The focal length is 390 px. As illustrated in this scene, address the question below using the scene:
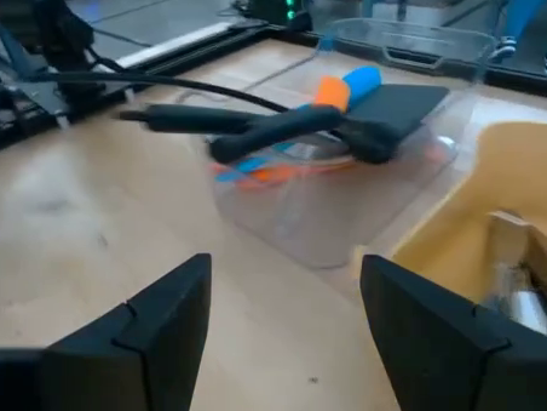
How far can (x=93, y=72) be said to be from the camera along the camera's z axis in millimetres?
554

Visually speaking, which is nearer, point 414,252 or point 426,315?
point 426,315

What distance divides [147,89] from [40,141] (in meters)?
0.182

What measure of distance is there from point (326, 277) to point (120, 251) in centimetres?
17.9

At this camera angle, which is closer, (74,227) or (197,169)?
(74,227)

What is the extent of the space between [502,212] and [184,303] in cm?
30.7

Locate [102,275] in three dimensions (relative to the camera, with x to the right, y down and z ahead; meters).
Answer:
(-0.142, 0.058, 0.319)

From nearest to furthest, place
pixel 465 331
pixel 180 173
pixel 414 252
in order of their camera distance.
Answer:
1. pixel 465 331
2. pixel 414 252
3. pixel 180 173

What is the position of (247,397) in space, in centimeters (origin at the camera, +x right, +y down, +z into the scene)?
(-1.6, 11.4, 23.3)

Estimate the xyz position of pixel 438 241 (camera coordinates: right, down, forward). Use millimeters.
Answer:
(116, 26, 283)

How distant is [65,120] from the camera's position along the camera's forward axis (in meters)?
0.531

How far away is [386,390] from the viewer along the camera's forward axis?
0.230 m

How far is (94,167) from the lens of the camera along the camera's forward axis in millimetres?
449

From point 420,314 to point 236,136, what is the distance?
165 millimetres

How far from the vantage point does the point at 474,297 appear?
273 mm

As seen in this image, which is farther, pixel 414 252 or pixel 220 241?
pixel 220 241

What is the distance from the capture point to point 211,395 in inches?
9.26

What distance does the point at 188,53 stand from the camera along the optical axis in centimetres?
68.5

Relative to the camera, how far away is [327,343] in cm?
25.5

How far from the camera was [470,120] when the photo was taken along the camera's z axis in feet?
1.472

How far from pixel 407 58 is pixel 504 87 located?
0.138 meters

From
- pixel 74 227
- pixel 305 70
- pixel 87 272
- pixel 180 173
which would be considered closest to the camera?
pixel 87 272

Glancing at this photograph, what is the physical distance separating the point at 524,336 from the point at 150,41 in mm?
3867
